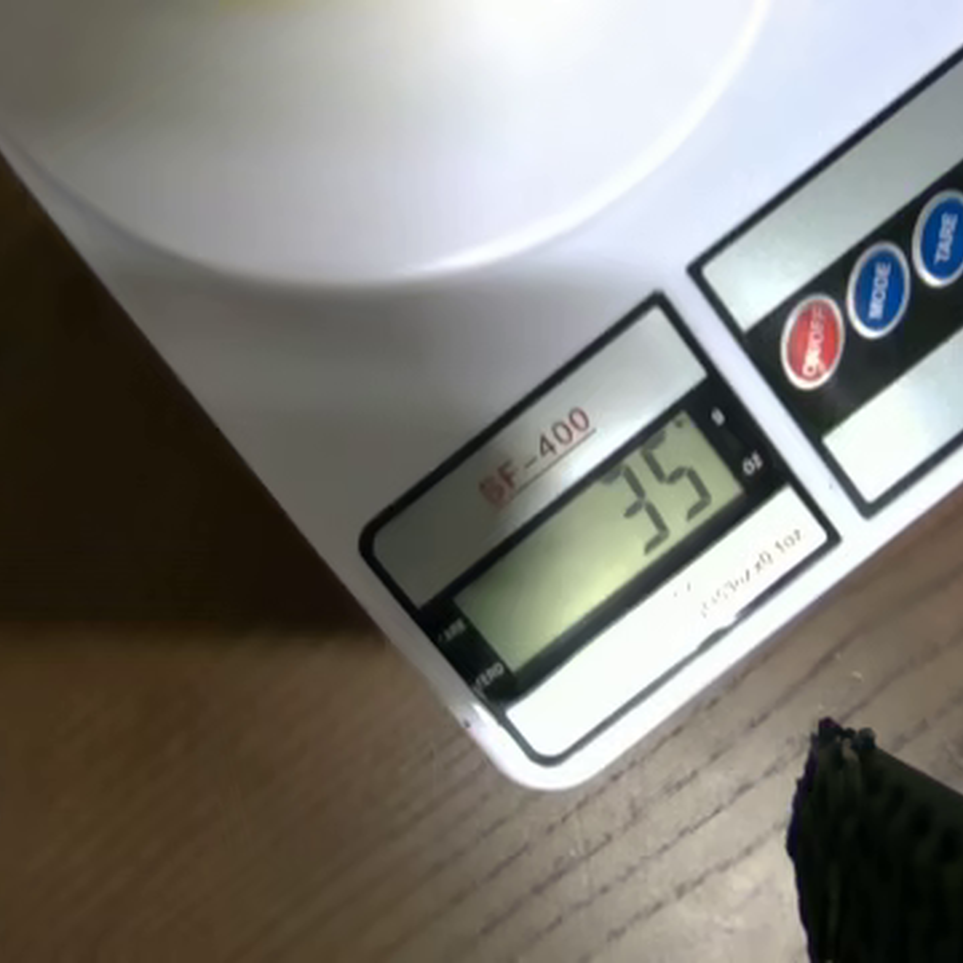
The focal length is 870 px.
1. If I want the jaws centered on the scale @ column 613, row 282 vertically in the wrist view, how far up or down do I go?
Up 3.8 centimeters.
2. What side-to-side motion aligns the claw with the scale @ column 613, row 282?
Right 3.7 centimeters.
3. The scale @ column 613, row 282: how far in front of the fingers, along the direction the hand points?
7.6 centimeters.
